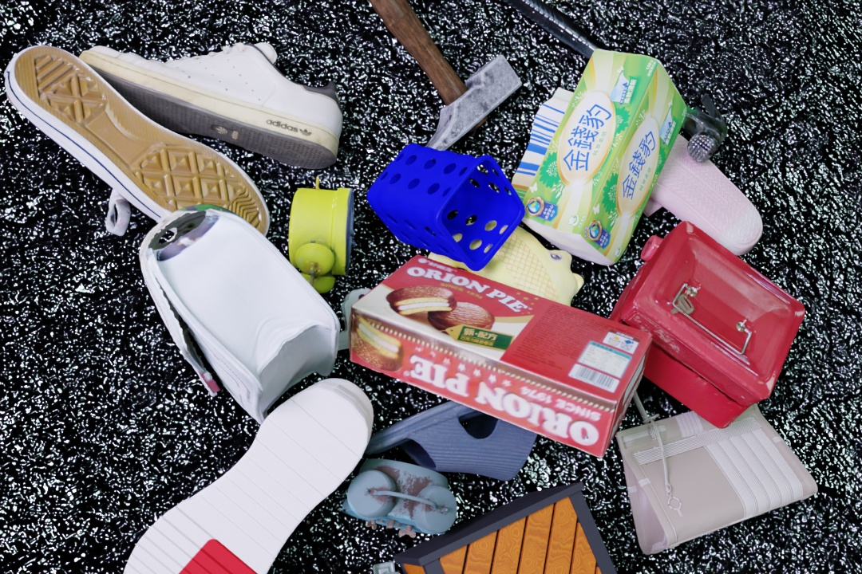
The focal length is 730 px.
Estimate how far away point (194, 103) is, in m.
0.656
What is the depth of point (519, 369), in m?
0.598
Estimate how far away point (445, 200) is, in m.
0.656
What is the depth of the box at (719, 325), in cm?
72.6
